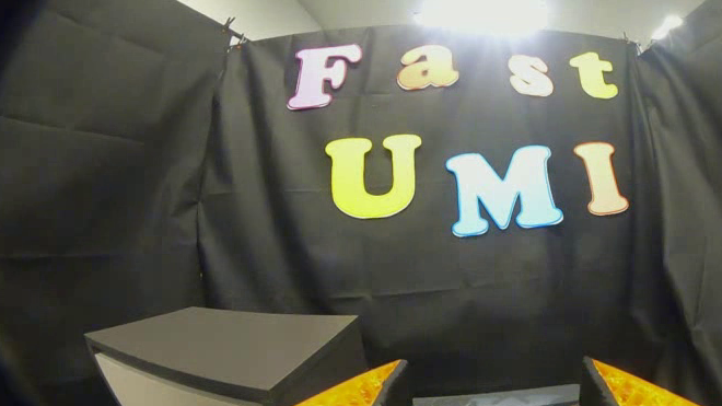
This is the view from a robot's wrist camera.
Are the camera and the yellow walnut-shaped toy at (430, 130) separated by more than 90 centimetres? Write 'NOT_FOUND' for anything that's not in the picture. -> NOT_FOUND
In this picture, how far from the camera is the point at (664, 58)? -> The point at (664, 58) lies at roughly 97.0 centimetres from the camera.
